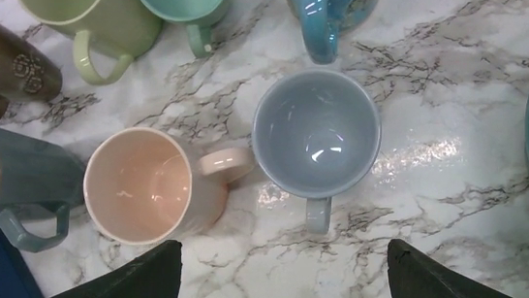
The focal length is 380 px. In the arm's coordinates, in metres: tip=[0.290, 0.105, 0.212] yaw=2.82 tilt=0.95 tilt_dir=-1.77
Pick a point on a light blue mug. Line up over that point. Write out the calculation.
Light blue mug: at (314, 2)
Where the gripper would land: (330, 235)
Gap right in the picture ≈ 0.003 m
Gap up in the picture ≈ 0.154 m
Picture right, in the arm's axes = (cos(yaw), sin(yaw)) = (cos(2.82), sin(2.82)) = (-0.949, 0.316)
Picture up, in the arm's axes = (-sin(yaw), cos(yaw)) = (-0.316, -0.949)
Move = gap right * picture right + gap up * picture up = 0.003 * (-0.949, 0.316) + 0.154 * (-0.316, -0.949) = (-0.052, -0.145) m
New position = tip + move = (0.290, 0.105) + (-0.052, -0.145) = (0.238, -0.040) m
Distance to move = sqrt((-0.052)^2 + (-0.145)^2) = 0.154 m
Lined up already (within 0.02 m)? 0.154 >= 0.02, so no
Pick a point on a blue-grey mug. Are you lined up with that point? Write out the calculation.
Blue-grey mug: at (32, 175)
Where the gripper would land: (330, 235)
Gap right in the picture ≈ -0.230 m
Gap up in the picture ≈ 0.051 m
Picture right, in the arm's axes = (cos(yaw), sin(yaw)) = (cos(2.82), sin(2.82)) = (-0.949, 0.316)
Picture up, in the arm's axes = (-sin(yaw), cos(yaw)) = (-0.316, -0.949)
Move = gap right * picture right + gap up * picture up = -0.230 * (-0.949, 0.316) + 0.051 * (-0.316, -0.949) = (0.202, -0.121) m
New position = tip + move = (0.290, 0.105) + (0.202, -0.121) = (0.492, -0.016) m
Distance to move = sqrt(0.202^2 + (-0.121)^2) = 0.235 m
Lined up (within 0.02 m)? 0.235 >= 0.02, so no
